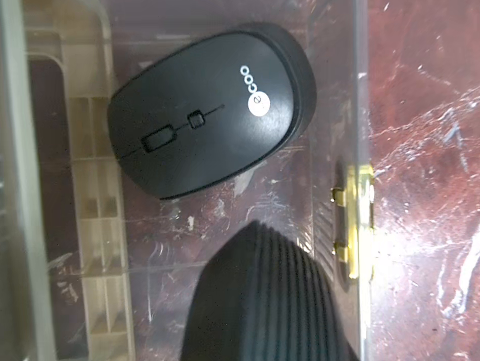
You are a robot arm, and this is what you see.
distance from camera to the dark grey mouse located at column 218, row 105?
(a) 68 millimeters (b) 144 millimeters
b
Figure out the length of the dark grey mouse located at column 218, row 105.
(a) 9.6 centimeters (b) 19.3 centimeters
a
